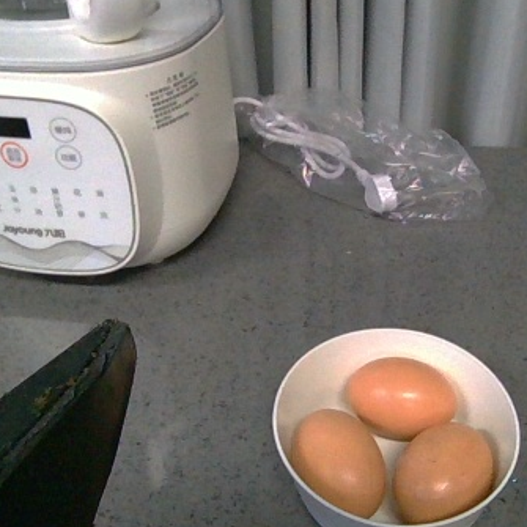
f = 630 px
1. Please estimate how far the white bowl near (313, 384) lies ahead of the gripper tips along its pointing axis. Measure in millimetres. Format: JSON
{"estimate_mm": 165}
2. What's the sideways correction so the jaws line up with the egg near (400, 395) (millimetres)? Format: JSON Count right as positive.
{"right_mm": 29}
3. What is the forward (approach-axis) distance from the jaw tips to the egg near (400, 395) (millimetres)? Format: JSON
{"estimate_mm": 153}
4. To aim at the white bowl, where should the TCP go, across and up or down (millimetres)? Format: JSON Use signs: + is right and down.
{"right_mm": -16, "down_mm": 183}
